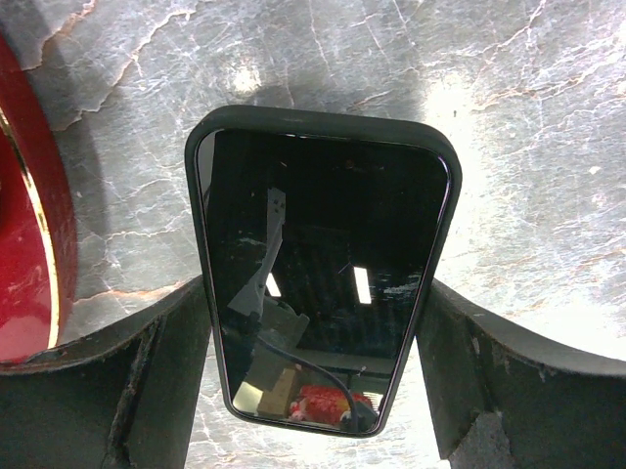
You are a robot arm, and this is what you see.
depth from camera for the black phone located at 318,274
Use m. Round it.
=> 0.12 m
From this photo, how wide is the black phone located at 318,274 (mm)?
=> 72 mm
